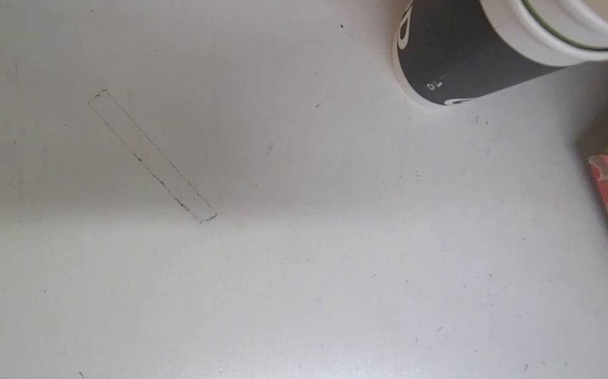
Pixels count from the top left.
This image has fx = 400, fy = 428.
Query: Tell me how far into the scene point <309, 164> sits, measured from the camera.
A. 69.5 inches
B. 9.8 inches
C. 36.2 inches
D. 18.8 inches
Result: B. 9.8 inches
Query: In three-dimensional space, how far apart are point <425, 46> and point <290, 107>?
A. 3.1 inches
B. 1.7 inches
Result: A. 3.1 inches
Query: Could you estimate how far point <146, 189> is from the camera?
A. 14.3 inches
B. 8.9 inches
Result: B. 8.9 inches
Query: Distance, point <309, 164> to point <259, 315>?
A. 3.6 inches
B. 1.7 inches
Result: A. 3.6 inches
